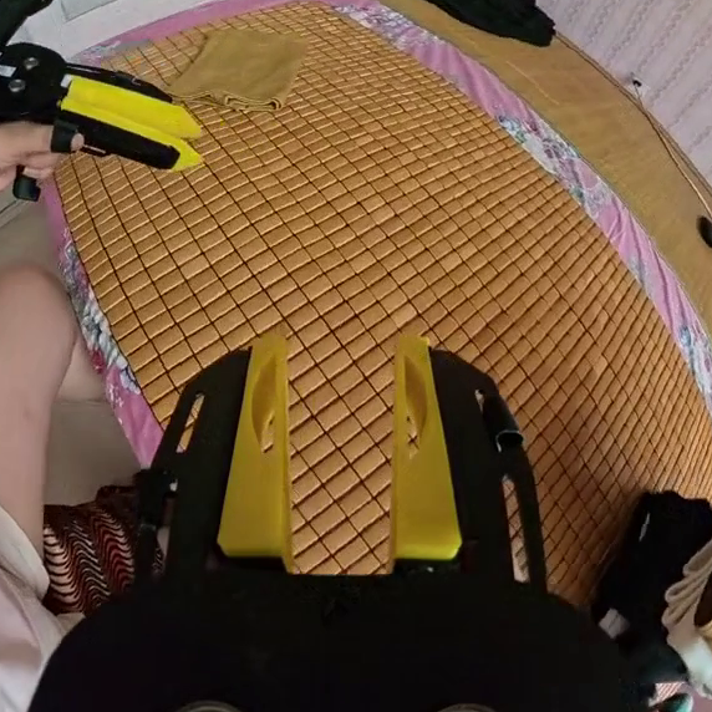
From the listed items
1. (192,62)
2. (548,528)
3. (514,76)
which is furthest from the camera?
(514,76)

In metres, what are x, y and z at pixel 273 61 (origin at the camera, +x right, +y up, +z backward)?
(-0.188, 0.683, -0.627)

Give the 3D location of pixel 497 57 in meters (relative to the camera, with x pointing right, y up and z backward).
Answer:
(0.459, 0.932, -0.812)

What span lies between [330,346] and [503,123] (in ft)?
2.329

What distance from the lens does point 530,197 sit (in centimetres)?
63.1

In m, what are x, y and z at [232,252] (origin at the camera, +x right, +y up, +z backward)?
(-0.182, 0.152, -0.481)

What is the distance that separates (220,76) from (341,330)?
2.142ft

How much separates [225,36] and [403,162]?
0.636 metres

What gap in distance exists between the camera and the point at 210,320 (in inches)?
17.63

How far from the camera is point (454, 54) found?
768mm

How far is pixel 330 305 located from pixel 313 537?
30.7cm

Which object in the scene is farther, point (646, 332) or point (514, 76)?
point (514, 76)

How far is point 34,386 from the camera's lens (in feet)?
1.187

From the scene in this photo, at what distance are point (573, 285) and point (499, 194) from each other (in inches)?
8.88

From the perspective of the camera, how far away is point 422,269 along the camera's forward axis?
0.532 m

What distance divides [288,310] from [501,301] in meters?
0.341

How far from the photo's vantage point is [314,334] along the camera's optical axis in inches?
18.47

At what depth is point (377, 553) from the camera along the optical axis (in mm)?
407

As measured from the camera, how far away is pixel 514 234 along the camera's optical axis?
0.589 m

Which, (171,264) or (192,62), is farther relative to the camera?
(192,62)

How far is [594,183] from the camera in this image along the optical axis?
70.3cm

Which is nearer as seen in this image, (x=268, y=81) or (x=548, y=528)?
(x=548, y=528)

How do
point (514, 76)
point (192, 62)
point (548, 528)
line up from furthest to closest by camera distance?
1. point (514, 76)
2. point (192, 62)
3. point (548, 528)
